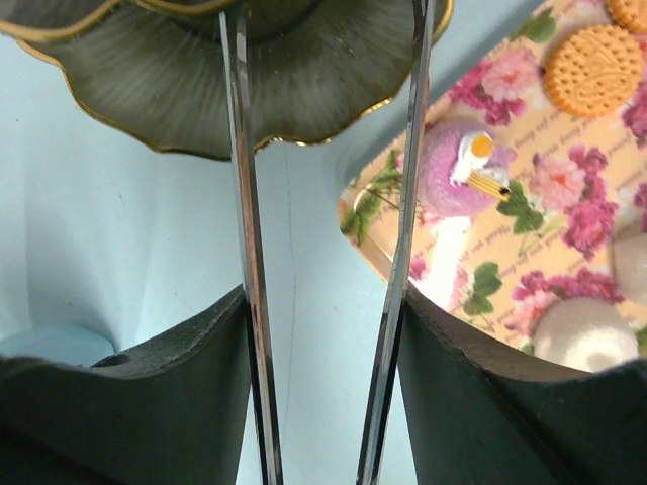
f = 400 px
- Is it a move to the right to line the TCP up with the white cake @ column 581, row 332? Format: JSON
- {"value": true}
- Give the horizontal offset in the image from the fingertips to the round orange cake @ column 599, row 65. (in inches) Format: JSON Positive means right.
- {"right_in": 5.8}
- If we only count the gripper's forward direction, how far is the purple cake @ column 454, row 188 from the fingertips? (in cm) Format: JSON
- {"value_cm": 7.4}
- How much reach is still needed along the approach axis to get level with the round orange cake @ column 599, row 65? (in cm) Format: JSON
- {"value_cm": 12.5}
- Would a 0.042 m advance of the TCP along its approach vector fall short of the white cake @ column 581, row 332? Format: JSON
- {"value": false}
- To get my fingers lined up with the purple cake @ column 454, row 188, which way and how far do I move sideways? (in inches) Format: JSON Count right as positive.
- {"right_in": 2.7}
